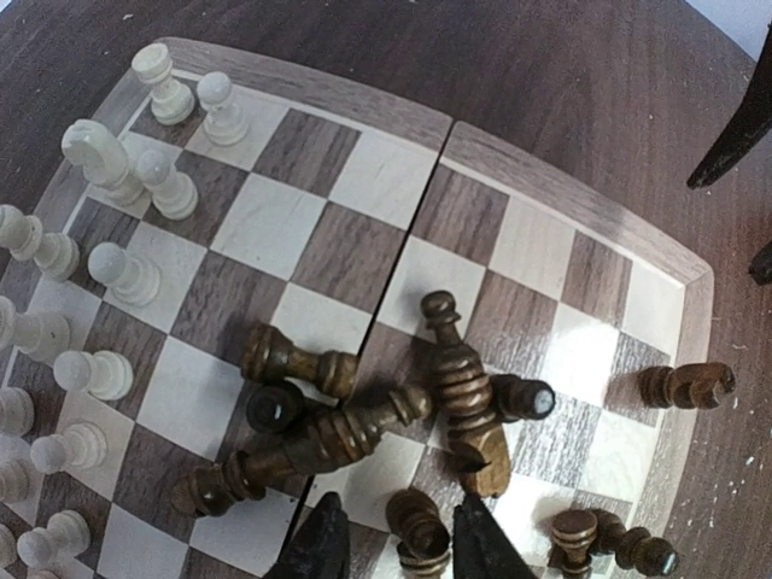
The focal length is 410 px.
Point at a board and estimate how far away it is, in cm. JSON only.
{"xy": [335, 216], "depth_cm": 13.1}
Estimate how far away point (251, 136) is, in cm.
13.3
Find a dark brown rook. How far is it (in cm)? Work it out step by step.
Pixel: (272, 358)
Edges: (245, 347), (352, 383)
Size in pixels = sqrt((352 - 245)**2 + (383 - 347)**2) = 113 px
Physical size ~ 3.0 cm
Depth = focal length * physical size / size in pixels = 410 * 3.0 / 113 = 10.9 cm
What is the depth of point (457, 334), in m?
0.12
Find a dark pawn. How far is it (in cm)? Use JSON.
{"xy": [521, 398], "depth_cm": 10.3}
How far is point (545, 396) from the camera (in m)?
0.10
